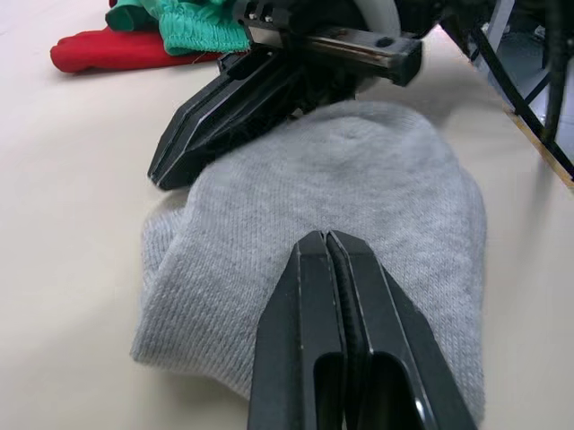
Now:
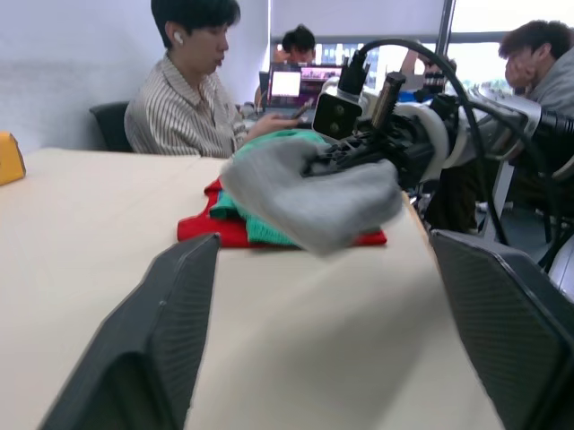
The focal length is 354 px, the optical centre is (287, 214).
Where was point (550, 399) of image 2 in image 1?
on the gripper
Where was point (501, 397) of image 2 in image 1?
on the gripper
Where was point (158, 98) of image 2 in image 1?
out of view
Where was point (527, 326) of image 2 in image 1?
on the gripper
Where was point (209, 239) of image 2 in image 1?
on the gripper
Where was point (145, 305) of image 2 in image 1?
on the gripper
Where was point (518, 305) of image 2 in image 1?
on the gripper
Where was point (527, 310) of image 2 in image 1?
on the gripper
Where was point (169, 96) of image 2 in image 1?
out of view
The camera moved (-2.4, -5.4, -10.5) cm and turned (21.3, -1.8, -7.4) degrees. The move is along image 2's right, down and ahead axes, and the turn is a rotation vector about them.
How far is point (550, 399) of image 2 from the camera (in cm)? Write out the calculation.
Match in image 1: it moves with the camera, so can't triangulate
Estimated depth ≈ 6.0 cm
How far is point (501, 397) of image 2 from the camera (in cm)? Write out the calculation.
Match in image 1: it moves with the camera, so can't triangulate
Estimated depth ≈ 7.1 cm
